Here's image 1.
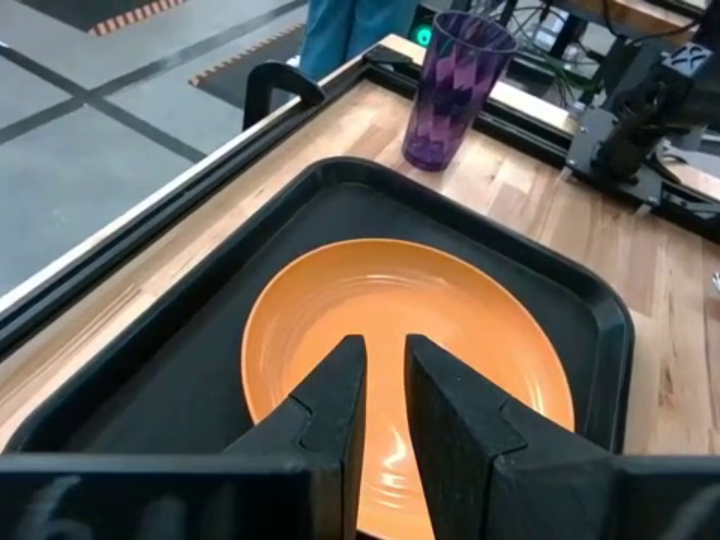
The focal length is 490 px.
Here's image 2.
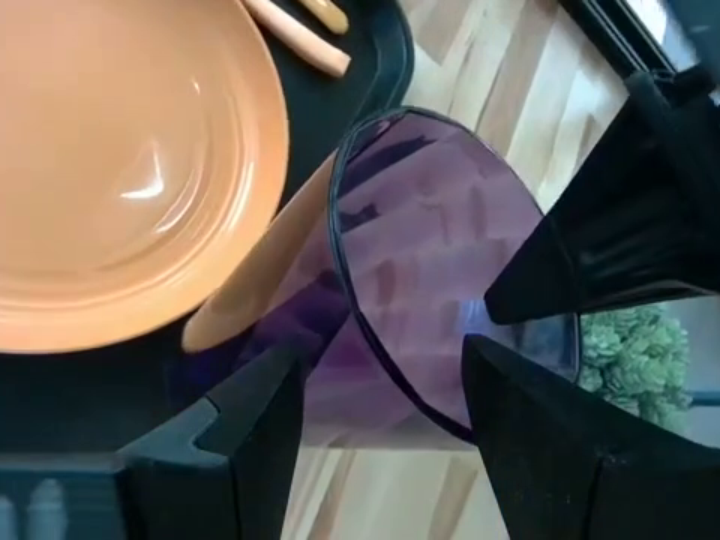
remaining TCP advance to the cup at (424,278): 5.9cm
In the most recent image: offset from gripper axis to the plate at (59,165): 16.4cm to the left and 2.2cm up
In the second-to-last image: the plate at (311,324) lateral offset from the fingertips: 3.8cm to the left
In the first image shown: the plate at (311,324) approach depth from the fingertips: 25.8cm
